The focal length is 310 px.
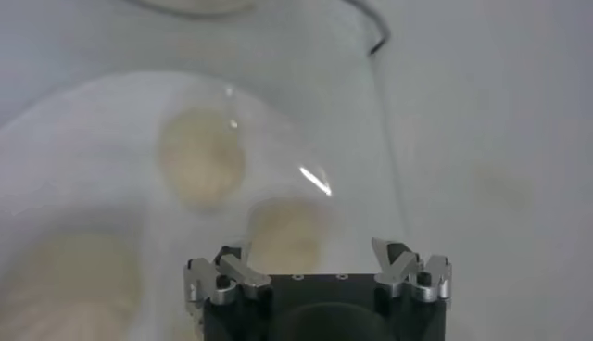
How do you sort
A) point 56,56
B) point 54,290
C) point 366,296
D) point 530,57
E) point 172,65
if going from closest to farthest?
point 366,296
point 54,290
point 56,56
point 172,65
point 530,57

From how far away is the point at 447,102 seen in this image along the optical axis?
416mm

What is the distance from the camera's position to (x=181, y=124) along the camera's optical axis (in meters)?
0.282

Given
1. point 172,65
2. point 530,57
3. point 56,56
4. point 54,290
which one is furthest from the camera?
point 530,57

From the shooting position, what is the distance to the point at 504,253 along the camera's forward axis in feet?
1.206

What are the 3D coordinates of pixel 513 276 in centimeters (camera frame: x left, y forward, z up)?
(-25.7, 36.1, -12.0)

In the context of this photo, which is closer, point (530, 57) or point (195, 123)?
point (195, 123)

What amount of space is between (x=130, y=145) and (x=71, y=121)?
1.68 inches

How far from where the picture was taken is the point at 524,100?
1.155 feet

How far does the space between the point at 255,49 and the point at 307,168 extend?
0.527 feet

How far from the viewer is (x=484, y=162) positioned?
383mm

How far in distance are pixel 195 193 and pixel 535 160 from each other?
37.1cm

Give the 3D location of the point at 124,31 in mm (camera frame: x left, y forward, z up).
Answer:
(163, 283, 135)

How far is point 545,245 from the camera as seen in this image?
1.109 feet

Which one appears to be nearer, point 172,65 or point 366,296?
point 366,296

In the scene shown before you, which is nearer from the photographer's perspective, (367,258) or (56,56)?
(56,56)

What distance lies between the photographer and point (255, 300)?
0.146 m

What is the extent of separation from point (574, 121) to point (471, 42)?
153 millimetres

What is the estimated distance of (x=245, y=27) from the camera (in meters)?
0.375

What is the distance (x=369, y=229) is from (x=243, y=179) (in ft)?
0.661

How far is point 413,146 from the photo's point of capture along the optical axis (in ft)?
1.488

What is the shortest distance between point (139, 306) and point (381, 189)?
1.139 feet

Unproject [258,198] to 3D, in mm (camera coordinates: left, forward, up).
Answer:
(43, 322, -24)
